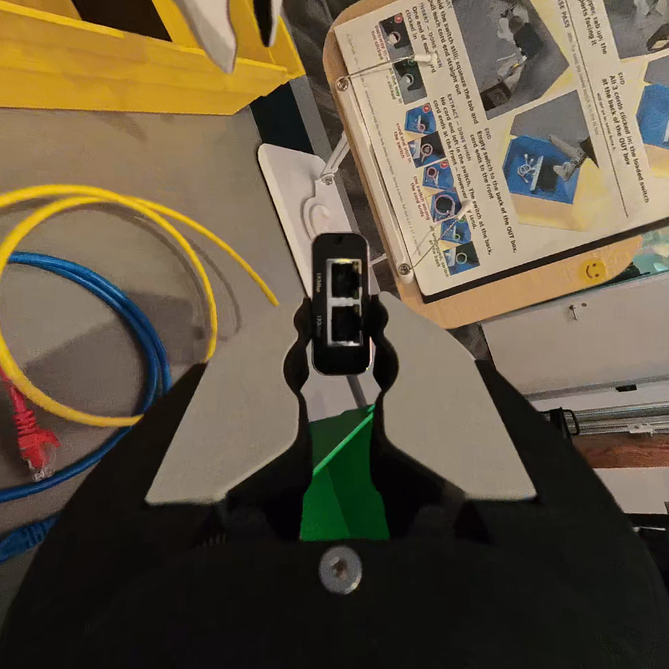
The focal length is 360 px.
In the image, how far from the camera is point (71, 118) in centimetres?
27.4

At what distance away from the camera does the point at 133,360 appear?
0.274 metres

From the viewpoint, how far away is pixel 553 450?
0.234ft

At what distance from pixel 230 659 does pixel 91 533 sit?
0.032 meters

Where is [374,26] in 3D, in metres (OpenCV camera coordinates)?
(0.040, -0.303, 0.337)

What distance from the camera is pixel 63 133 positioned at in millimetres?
267

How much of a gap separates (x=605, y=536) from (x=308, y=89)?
0.682m

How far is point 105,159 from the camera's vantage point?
288 millimetres

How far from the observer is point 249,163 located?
420 millimetres

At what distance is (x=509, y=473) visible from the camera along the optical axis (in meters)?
0.067

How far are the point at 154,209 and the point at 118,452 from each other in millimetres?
272

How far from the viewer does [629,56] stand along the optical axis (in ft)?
1.000

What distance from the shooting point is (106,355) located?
26.1 cm

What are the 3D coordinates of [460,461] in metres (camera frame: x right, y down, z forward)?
(0.025, 0.024, 0.070)

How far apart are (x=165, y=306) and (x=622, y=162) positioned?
16.97 inches

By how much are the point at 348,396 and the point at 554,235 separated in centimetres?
29.8

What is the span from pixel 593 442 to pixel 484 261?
2822 millimetres

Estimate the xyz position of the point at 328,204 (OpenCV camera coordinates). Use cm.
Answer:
(-0.7, -19.8, 53.2)
